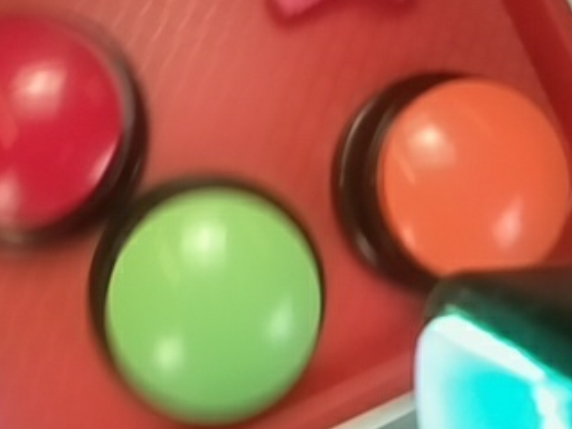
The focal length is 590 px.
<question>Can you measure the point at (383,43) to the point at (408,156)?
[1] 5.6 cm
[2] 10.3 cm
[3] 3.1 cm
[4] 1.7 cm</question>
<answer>1</answer>
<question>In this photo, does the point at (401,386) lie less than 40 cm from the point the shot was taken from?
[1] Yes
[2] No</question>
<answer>1</answer>
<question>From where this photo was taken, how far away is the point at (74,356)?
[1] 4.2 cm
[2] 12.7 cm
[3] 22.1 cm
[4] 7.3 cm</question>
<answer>3</answer>
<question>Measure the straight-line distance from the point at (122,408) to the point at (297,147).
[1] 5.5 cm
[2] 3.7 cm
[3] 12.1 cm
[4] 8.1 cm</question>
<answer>3</answer>
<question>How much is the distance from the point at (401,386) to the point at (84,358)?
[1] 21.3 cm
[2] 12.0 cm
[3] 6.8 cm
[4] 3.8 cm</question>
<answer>2</answer>
